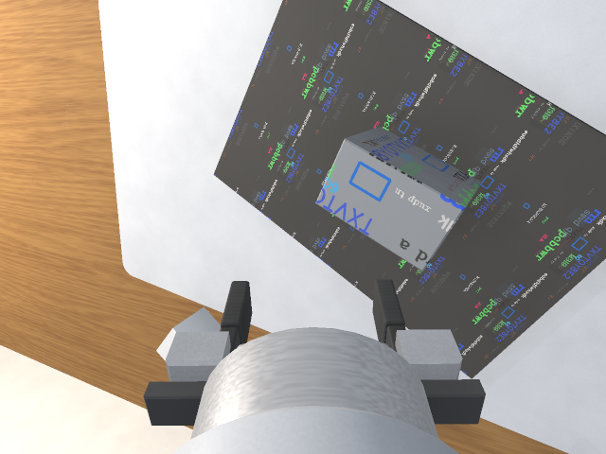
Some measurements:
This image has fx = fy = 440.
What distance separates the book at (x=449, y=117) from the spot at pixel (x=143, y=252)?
Roughly 31.3 cm in a straight line.
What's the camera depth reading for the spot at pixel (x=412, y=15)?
It's 24.9 cm away.
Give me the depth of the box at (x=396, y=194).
Roughly 21.4 cm.
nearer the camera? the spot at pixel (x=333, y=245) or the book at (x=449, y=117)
Going with the book at (x=449, y=117).
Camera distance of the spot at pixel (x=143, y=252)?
42.8 cm, roughly.
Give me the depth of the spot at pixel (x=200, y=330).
39.3 cm from the camera.
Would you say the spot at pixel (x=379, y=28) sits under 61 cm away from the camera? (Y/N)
Y
